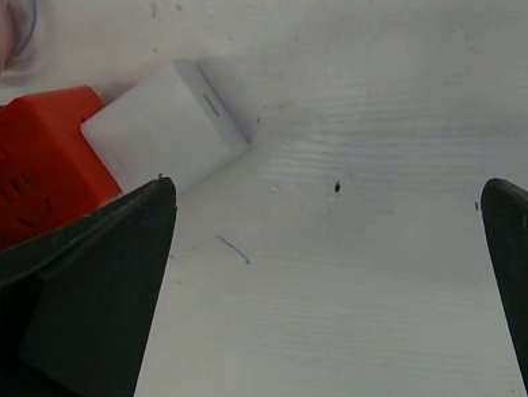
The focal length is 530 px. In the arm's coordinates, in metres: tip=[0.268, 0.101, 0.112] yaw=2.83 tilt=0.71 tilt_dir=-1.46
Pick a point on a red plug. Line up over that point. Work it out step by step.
Red plug: pixel (22, 176)
Where the gripper would land: (405, 116)
Gap right in the picture ~ -0.154 m
Gap up in the picture ~ -0.023 m
Picture right, in the arm's axes = (cos(yaw), sin(yaw)) = (cos(2.83), sin(2.83)) = (-0.952, 0.307)
Picture up, in the arm's axes = (-sin(yaw), cos(yaw)) = (-0.307, -0.952)
Move = gap right * picture right + gap up * picture up = -0.154 * (-0.952, 0.307) + (-0.023) * (-0.307, -0.952) = (0.154, -0.025) m
Goal = tip + move = (0.268, 0.101) + (0.154, -0.025) = (0.422, 0.076) m
Length of the move = sqrt(0.154**2 + (-0.025)**2) = 0.156 m
Already lined up (within 0.02 m)? 0.156 >= 0.02, so no
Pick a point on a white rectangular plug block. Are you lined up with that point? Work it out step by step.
White rectangular plug block: pixel (169, 126)
Where the gripper would land: (405, 116)
Gap right in the picture ~ -0.102 m
Gap up in the picture ~ -0.004 m
Picture right, in the arm's axes = (cos(yaw), sin(yaw)) = (cos(2.83), sin(2.83)) = (-0.952, 0.307)
Picture up, in the arm's axes = (-sin(yaw), cos(yaw)) = (-0.307, -0.952)
Move = gap right * picture right + gap up * picture up = -0.102 * (-0.952, 0.307) + (-0.004) * (-0.307, -0.952) = (0.098, -0.028) m
Goal = tip + move = (0.268, 0.101) + (0.098, -0.028) = (0.366, 0.073) m
Length of the move = sqrt(0.098**2 + (-0.028)**2) = 0.102 m
Lined up (within 0.02 m)? 0.102 >= 0.02, so no
